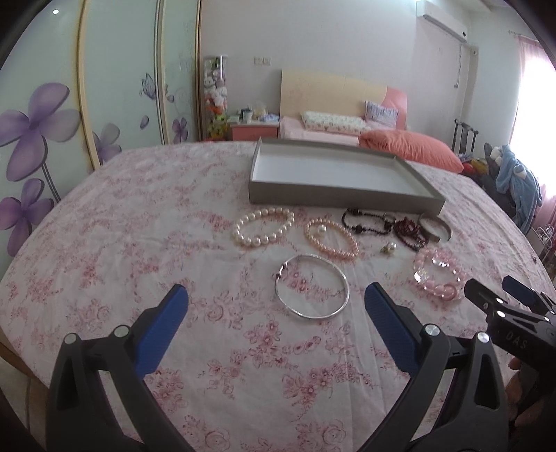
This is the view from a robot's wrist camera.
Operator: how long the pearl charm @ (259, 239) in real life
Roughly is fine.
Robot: About 8 cm.
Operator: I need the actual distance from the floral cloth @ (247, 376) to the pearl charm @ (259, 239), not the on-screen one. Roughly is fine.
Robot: Close to 14 cm.
